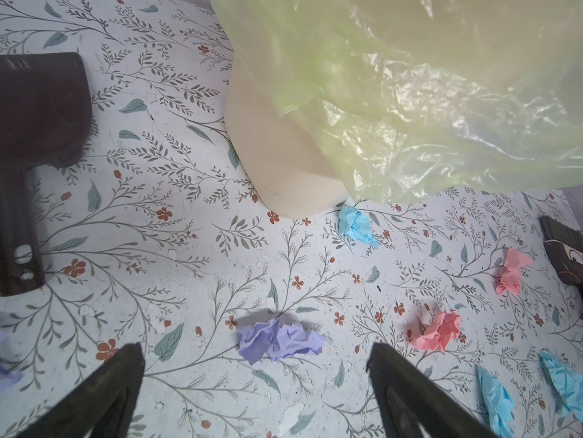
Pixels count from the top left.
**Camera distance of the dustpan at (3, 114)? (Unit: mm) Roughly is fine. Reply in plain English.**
The z-distance from the camera to the dustpan at (3, 114) is 204mm.

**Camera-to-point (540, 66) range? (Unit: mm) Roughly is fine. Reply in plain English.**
From where the picture was taken, point (540, 66) is about 107mm away.

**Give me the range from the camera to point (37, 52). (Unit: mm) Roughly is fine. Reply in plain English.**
The estimated depth of point (37, 52) from the camera is 242mm.

